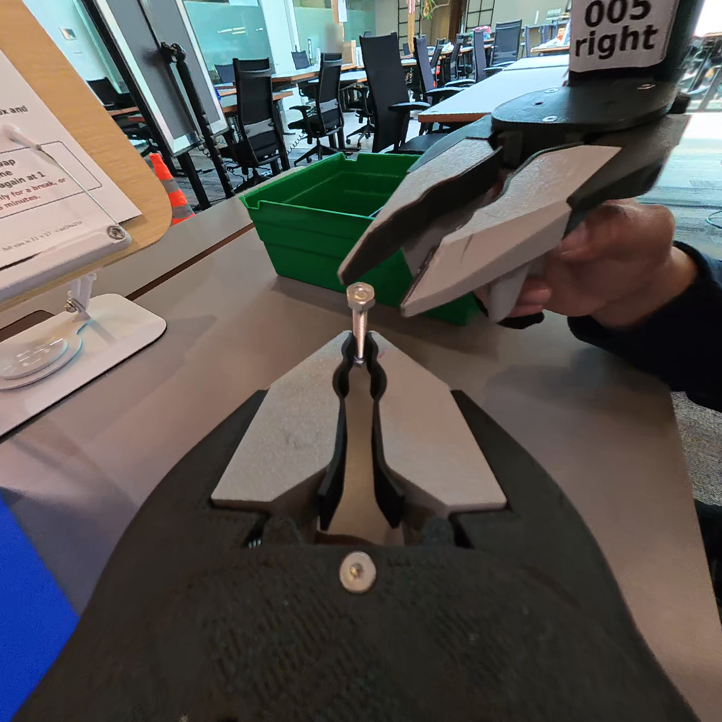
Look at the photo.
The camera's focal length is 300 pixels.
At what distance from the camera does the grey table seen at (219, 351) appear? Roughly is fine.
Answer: 320 mm
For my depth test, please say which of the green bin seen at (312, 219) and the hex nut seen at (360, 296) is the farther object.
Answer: the green bin
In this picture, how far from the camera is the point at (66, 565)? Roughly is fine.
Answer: 188 mm
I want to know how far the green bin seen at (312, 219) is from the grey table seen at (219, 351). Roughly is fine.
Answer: 169 mm
